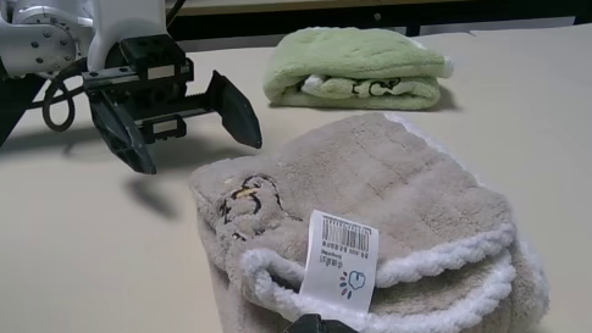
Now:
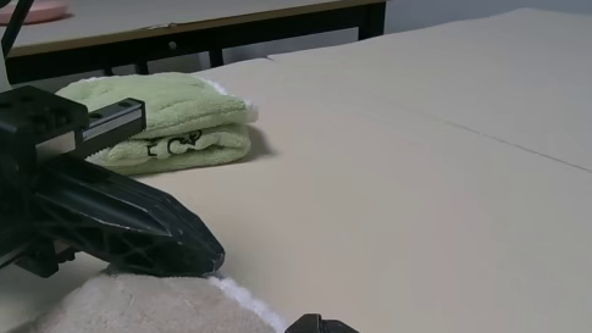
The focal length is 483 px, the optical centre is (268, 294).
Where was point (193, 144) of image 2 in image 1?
[390, 89]
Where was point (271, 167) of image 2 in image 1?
[453, 119]
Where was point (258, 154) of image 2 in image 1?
[443, 107]
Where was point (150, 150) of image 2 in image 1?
[354, 88]
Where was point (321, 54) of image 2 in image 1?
[526, 36]
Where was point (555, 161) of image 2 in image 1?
out of view
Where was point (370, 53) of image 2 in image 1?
[580, 39]
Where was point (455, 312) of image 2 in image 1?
[589, 236]
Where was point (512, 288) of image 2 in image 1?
out of view
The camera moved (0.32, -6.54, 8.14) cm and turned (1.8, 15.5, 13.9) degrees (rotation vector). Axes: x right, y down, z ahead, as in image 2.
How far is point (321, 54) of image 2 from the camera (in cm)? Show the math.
Same point in image 1: (526, 36)
Lens distortion: too large to triangulate
Depth by eye: about 70.6 cm
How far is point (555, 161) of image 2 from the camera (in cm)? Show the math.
Same point in image 1: out of view, so can't triangulate
Depth by eye: about 37.4 cm
